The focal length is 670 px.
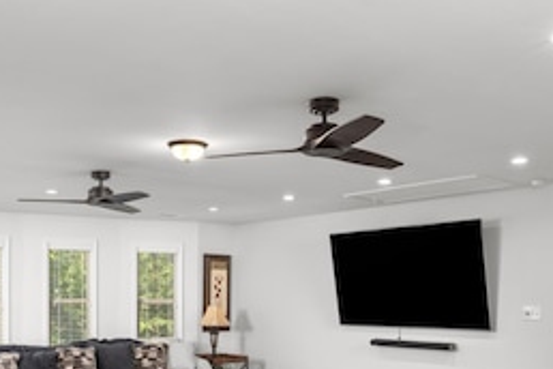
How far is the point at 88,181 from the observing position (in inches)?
228

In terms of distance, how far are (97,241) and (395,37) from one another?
20.0ft

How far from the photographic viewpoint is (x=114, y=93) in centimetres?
343

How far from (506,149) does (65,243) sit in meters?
5.19

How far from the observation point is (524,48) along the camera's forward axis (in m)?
2.97

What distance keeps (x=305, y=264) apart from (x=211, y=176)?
305cm

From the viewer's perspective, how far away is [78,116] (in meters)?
3.84

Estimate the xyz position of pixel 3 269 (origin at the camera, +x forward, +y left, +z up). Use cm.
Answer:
(742, 311, -96)

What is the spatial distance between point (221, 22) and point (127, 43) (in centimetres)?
44

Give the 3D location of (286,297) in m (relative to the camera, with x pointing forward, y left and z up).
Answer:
(8.62, -0.11, -1.47)

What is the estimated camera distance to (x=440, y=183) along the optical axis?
6.17 m

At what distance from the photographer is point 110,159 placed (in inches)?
195

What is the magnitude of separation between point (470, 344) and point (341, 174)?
2.36 meters

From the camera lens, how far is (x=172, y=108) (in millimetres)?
3696

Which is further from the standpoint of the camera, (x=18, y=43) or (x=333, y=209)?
(x=333, y=209)

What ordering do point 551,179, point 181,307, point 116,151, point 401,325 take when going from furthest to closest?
point 181,307, point 401,325, point 551,179, point 116,151

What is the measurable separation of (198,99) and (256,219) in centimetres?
539

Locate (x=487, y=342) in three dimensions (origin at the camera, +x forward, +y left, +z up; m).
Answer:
(6.56, -2.04, -1.55)

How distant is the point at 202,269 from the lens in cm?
895

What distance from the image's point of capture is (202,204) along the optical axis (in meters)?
7.41

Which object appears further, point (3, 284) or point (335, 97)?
point (3, 284)

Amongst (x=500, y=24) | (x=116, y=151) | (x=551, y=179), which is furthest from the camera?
(x=551, y=179)

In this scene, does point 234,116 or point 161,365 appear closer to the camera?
point 234,116
